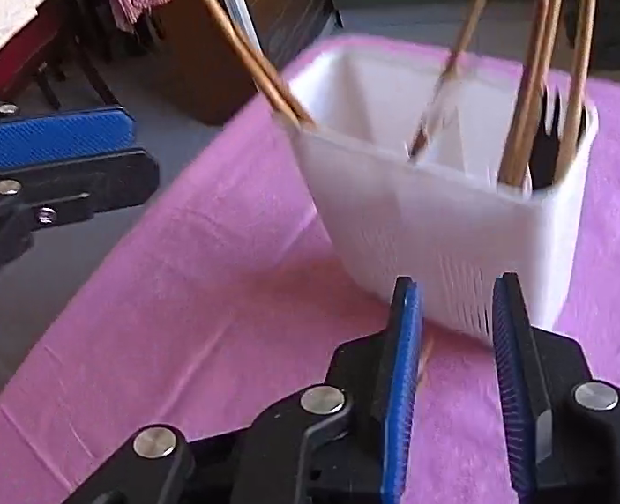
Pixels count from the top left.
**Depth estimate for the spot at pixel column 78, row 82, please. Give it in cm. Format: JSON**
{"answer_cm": 228.1}

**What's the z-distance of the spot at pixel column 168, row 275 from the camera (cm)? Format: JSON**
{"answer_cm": 43.0}

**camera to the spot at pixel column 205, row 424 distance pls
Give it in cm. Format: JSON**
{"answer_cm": 34.4}

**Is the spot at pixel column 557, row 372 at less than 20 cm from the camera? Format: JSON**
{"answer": true}

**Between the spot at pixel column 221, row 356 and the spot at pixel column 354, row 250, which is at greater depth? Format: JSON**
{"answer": "spot at pixel column 221, row 356"}

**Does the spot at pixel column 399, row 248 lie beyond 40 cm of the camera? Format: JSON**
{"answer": false}

